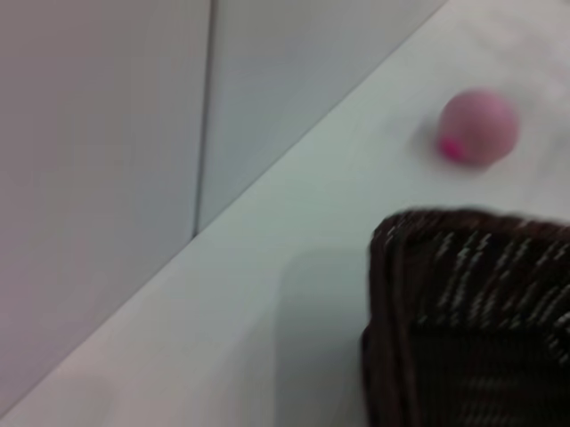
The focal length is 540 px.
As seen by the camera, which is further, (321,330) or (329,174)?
(329,174)

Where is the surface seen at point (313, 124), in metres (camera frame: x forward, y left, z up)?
(0.516, -0.033, 0.088)

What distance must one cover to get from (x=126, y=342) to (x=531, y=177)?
426 millimetres

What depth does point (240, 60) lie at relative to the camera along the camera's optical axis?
320mm

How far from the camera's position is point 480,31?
2.293 feet

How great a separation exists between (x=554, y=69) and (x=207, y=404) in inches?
23.70

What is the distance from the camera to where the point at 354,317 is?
0.41 metres

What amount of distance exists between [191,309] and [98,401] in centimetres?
8.6

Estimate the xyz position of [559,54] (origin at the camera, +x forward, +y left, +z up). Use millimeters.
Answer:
(705, -361, 208)

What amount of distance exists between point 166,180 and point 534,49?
0.57 meters

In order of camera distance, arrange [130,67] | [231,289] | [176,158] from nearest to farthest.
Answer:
1. [130,67]
2. [176,158]
3. [231,289]

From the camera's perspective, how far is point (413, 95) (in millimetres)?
607

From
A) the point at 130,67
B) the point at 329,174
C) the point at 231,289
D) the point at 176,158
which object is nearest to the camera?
the point at 130,67

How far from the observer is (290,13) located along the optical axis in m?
0.34

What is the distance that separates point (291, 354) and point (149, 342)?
99 mm

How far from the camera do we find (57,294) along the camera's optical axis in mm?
301

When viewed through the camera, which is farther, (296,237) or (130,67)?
(296,237)

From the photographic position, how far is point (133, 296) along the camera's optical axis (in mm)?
389

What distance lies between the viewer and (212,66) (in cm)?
29.7

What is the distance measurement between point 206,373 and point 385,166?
26.7 cm

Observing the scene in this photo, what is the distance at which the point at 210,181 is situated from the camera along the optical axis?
389 mm

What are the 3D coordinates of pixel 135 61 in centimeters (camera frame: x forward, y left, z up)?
(24.1, 6.3, 6.8)
